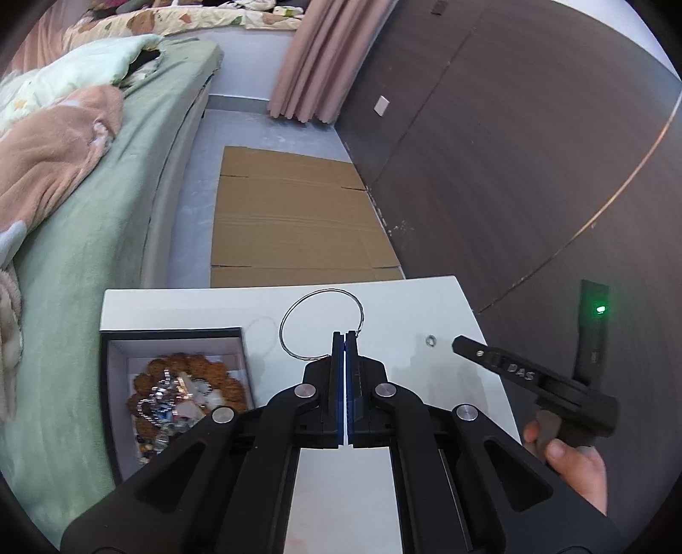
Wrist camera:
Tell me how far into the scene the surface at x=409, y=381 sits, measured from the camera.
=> Somewhere near 25.3 cm.
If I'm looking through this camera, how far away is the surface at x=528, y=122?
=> That's 50.1 cm.
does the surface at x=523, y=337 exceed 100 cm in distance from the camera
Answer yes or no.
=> No
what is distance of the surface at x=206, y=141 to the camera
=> I'd say 103.6 cm.
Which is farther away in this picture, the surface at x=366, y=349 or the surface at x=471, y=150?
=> That would be the surface at x=471, y=150.
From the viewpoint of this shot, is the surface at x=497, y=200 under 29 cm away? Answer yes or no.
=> No
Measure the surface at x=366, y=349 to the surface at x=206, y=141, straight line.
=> Estimated: 125.7 cm.
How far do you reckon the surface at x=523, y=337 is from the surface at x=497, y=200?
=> approx 39.1 cm
